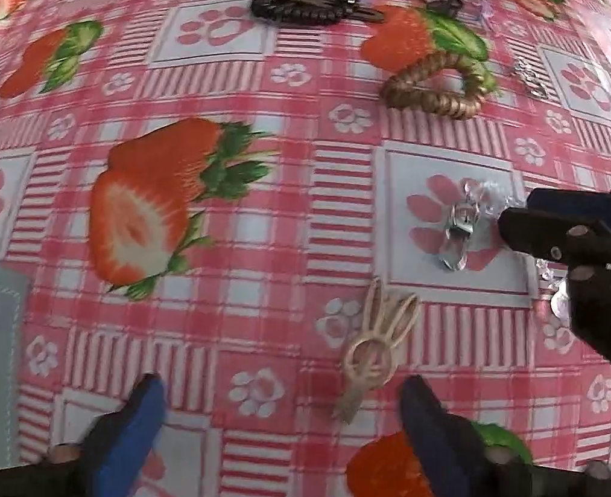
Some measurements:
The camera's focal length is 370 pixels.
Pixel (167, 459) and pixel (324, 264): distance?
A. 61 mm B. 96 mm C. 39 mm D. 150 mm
B
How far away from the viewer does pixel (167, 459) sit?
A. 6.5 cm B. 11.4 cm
B
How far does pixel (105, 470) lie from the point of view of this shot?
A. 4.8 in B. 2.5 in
B
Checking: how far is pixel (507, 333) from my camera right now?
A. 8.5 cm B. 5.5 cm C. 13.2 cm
C
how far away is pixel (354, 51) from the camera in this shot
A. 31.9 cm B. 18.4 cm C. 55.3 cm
B
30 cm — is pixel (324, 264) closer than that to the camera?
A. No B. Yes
B
